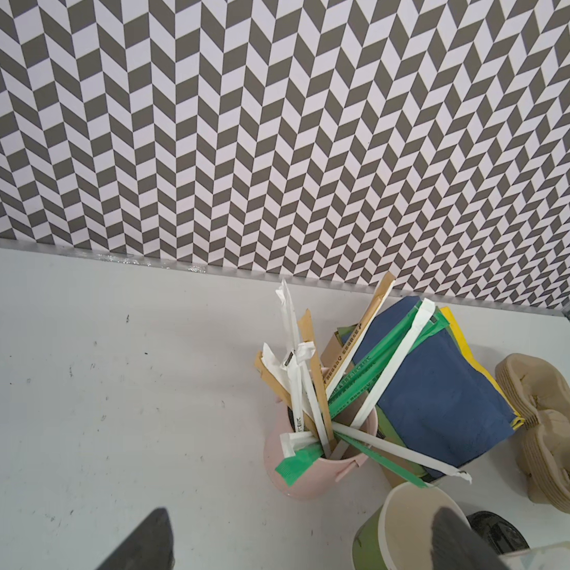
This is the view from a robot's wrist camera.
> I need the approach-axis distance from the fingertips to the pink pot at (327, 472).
~17.3 centimeters
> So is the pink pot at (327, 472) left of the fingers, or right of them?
Right
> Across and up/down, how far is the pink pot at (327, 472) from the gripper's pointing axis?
Right 3.8 centimeters, down 18.1 centimeters
